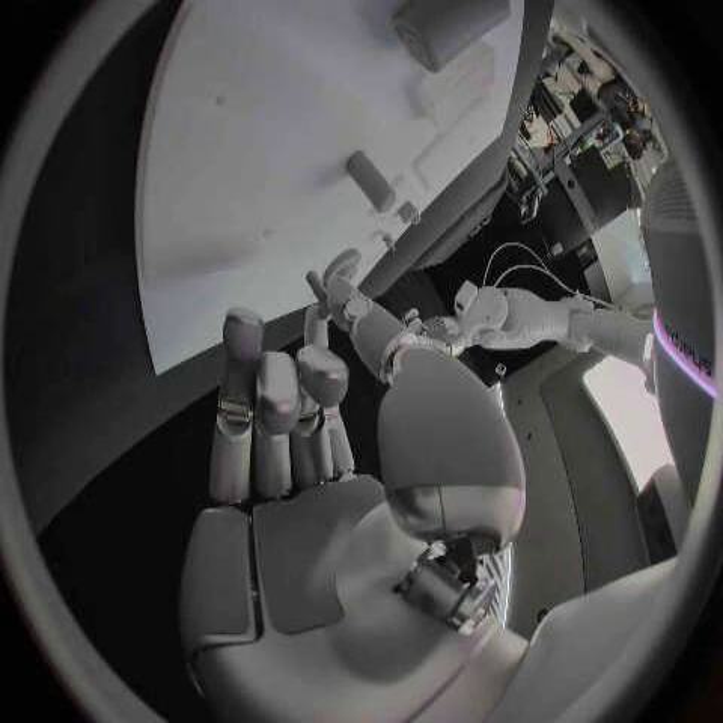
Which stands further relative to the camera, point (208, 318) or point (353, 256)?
point (353, 256)

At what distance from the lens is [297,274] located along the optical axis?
0.217 m

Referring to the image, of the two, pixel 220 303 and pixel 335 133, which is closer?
pixel 335 133

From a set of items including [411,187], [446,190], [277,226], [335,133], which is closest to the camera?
[335,133]

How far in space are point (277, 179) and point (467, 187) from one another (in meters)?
0.453

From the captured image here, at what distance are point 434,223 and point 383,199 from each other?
42.4 centimetres

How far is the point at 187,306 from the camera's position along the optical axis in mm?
120

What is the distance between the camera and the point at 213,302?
0.141 m

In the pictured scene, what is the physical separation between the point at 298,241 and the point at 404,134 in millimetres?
123

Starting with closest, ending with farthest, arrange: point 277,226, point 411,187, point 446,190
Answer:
1. point 277,226
2. point 411,187
3. point 446,190

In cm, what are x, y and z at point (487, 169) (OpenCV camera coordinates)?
(29.5, -33.9, 31.8)

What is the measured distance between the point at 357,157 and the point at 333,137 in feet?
0.067

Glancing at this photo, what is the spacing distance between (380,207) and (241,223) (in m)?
0.091

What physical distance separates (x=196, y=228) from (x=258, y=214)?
0.140 ft

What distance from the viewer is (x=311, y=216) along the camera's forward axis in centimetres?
15.3

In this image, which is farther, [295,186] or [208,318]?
[208,318]

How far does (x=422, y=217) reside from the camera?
1.159 ft

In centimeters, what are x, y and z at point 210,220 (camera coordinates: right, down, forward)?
(-8.4, -6.4, 8.8)

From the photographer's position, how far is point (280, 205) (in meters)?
0.121

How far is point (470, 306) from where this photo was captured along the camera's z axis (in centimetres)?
34.6

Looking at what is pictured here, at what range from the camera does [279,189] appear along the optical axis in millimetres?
108

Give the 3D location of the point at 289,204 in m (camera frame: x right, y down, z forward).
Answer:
(-0.047, -0.090, 0.126)

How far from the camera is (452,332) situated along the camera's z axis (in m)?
0.364
